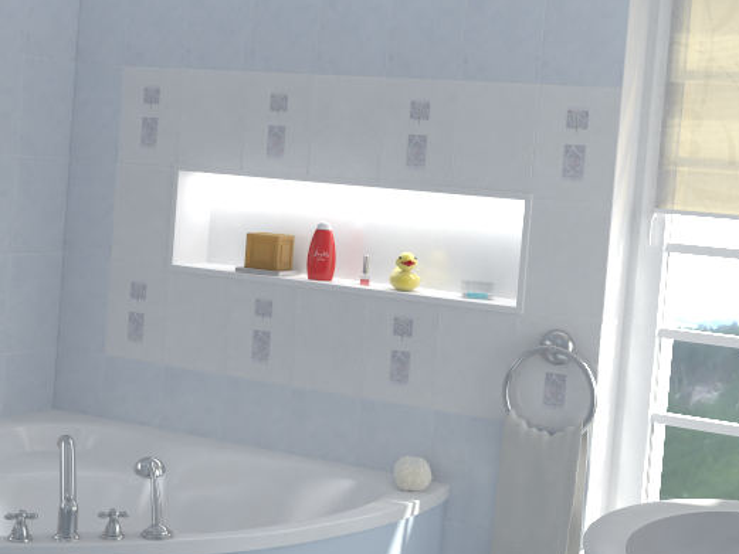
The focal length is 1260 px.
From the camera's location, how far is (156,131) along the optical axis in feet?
14.1

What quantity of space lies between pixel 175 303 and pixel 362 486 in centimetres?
94

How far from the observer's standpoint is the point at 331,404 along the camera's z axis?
4005 millimetres

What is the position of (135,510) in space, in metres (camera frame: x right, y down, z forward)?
(-0.73, 0.73, 4.00)

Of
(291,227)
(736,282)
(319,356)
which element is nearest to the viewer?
(736,282)

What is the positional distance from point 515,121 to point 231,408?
1.35 metres

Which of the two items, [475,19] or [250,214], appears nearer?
[475,19]

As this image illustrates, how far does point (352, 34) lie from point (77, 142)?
1138 millimetres

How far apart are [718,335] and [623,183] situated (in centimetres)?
52

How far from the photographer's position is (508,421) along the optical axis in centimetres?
365

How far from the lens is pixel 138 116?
170 inches

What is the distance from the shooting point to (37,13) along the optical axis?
13.9 ft

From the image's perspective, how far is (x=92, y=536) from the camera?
3083 millimetres

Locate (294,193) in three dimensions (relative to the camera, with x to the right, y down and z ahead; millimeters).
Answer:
(-253, -284, 4264)

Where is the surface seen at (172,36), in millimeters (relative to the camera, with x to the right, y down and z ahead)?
(-660, -810, 4240)

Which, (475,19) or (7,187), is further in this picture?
(7,187)

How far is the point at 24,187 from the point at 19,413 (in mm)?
772

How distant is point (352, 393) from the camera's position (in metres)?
3.97

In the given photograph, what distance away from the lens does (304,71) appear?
400 centimetres

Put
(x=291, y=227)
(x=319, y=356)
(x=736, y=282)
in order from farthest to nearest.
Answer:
1. (x=291, y=227)
2. (x=319, y=356)
3. (x=736, y=282)

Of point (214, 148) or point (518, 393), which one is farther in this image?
point (214, 148)

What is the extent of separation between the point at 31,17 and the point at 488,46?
1.57 metres

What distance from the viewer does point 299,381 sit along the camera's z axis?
4.05 metres
